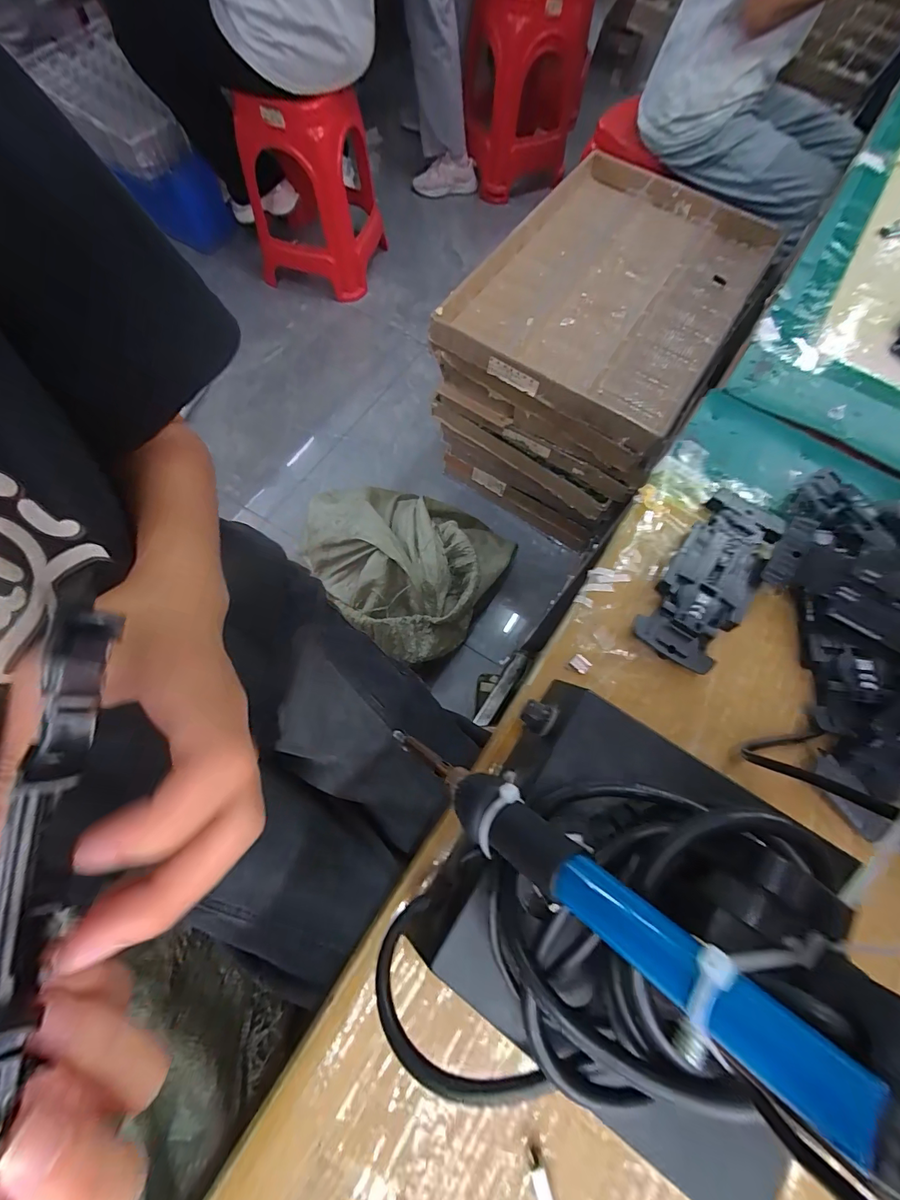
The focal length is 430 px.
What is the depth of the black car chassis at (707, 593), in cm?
25.9
